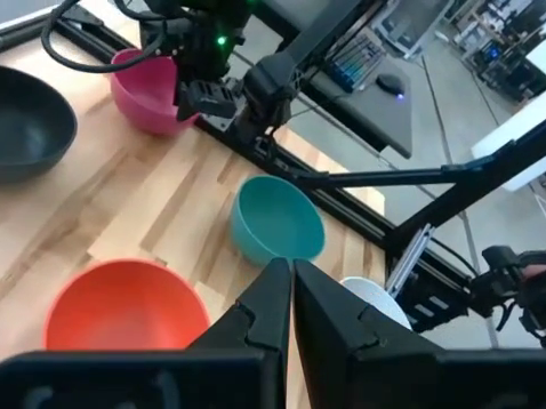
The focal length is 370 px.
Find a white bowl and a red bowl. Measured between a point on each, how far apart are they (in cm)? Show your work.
White bowl: at (363, 285), depth ≈ 55.6 cm
Red bowl: at (128, 307), depth ≈ 39.5 cm
Gap across the image ≈ 29.8 cm
Depth gap = 55.6 - 39.5 = 16.1 cm
Straight-line distance = √(gap across the image² + depth gap²) = √(29.8² + 16.1²) = 33.9 cm
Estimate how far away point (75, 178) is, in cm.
47.3
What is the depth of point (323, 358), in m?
0.07
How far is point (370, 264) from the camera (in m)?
0.69
